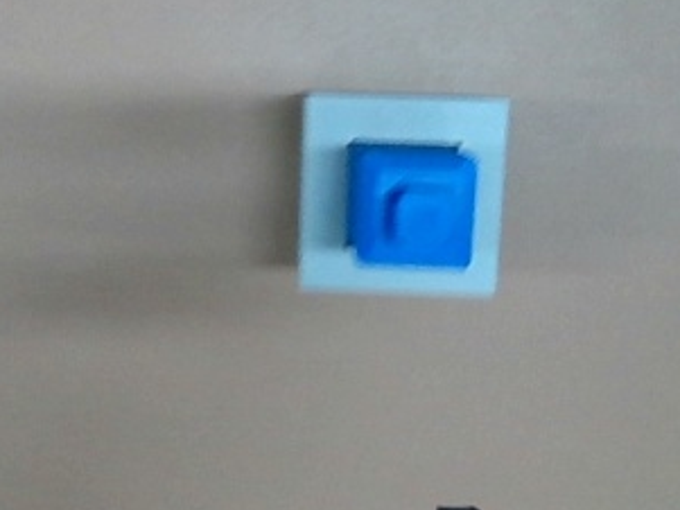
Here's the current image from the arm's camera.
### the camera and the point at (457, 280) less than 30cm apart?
No.

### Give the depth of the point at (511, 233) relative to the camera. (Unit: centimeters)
Roughly 49.4cm.

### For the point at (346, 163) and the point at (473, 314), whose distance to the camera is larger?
The point at (473, 314).

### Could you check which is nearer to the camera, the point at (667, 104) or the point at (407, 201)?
The point at (407, 201).

